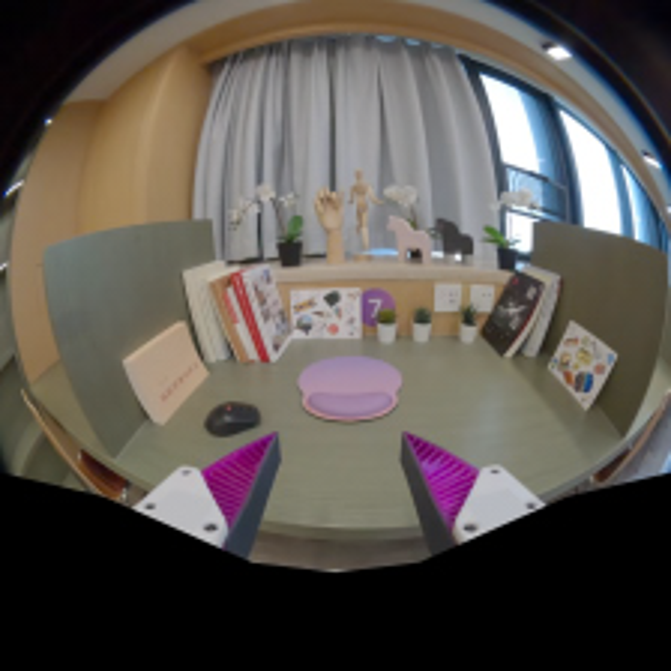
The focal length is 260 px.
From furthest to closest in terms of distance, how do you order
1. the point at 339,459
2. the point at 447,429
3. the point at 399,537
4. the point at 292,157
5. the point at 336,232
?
1. the point at 292,157
2. the point at 336,232
3. the point at 447,429
4. the point at 339,459
5. the point at 399,537

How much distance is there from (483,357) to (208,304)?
2.467 ft

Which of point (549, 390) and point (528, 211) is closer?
point (549, 390)

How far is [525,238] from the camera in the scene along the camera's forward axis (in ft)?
3.58

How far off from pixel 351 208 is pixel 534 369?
889mm

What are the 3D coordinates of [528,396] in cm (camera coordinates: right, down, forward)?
(42.8, 13.8, 45.2)

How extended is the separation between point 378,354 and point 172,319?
54.4 centimetres

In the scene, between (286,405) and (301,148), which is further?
(301,148)

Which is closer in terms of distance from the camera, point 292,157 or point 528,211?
point 292,157

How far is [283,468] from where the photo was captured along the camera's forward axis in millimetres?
356

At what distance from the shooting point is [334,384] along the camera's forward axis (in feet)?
1.85

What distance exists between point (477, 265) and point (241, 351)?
79.8 centimetres

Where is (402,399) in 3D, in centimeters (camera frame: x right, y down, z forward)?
(13.5, 13.1, 50.7)

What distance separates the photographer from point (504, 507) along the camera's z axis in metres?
0.06

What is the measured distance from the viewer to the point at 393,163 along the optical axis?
0.93 metres

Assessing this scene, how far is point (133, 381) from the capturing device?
39.8 centimetres

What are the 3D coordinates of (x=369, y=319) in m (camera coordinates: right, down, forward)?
(0.103, -0.048, 0.795)

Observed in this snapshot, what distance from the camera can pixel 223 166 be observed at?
0.93 meters

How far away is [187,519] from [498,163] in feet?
5.14

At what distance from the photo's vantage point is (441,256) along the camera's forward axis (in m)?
0.91

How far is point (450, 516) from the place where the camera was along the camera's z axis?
0.07 metres

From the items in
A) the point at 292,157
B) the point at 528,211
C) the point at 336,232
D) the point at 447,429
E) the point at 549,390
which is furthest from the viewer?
the point at 528,211

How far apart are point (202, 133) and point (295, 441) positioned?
4.379 ft
